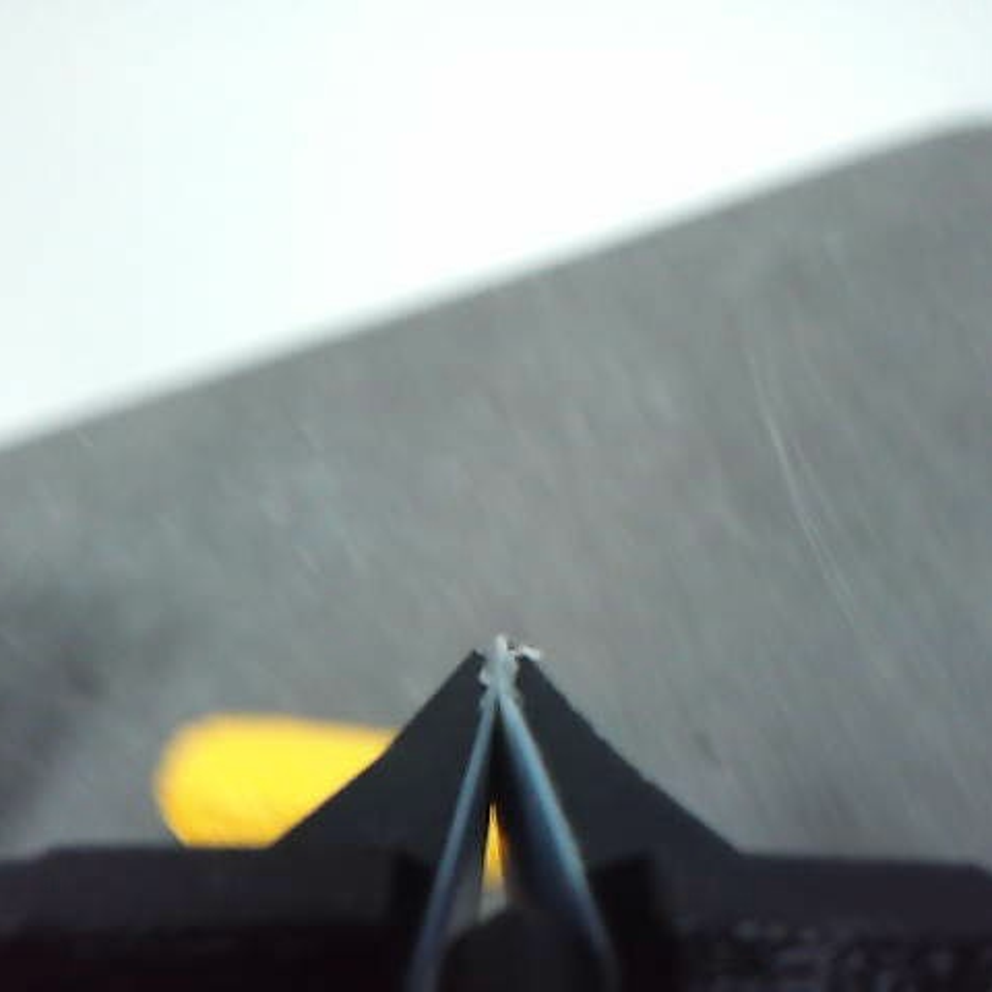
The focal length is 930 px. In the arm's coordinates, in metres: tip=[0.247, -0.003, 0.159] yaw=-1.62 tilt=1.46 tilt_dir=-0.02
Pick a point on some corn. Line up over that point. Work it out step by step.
Corn: at (253, 776)
Spot straight below the gripper: below the image
Gap right in the image ~ -0.117 m
Gap up in the image ~ 0.121 m
Image right, in the arm's axes = (cos(yaw), sin(yaw)) = (cos(-1.62), sin(-1.62)) = (-0.049, -0.999)
Image up, in the arm's axes = (-sin(yaw), cos(yaw)) = (0.999, -0.049)
Move = gap right * image right + gap up * image up = -0.117 * (-0.049, -0.999) + 0.121 * (0.999, -0.049) = (0.127, 0.111) m
Goal = tip + move = (0.247, -0.003) + (0.127, 0.111) = (0.374, 0.108) m
Length of the move = sqrt(0.127**2 + 0.111**2) = 0.169 m
Already lined up (within 0.02 m)? 0.169 >= 0.02, so no
